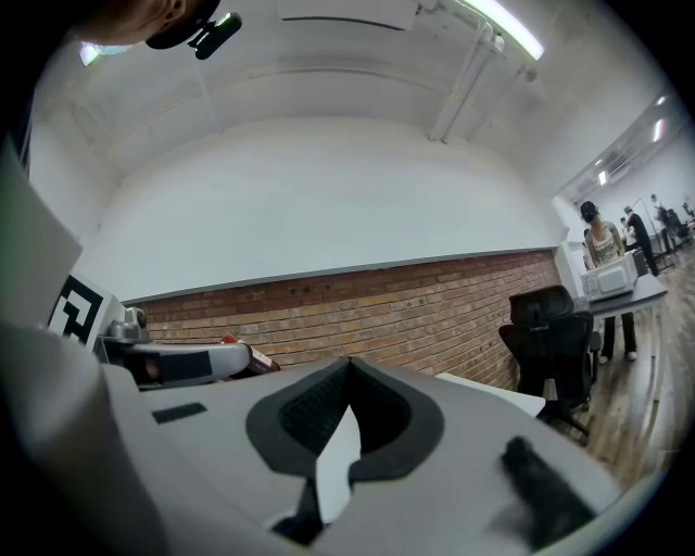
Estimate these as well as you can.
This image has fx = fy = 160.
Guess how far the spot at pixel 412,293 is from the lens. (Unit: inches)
37.8 inches
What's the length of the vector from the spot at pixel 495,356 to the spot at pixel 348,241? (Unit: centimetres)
131.7 centimetres
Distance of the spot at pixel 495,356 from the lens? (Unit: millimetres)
889 millimetres
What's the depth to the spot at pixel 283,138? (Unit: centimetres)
110.6 centimetres
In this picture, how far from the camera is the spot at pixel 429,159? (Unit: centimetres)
123.6 centimetres
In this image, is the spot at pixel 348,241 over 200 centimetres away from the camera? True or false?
false
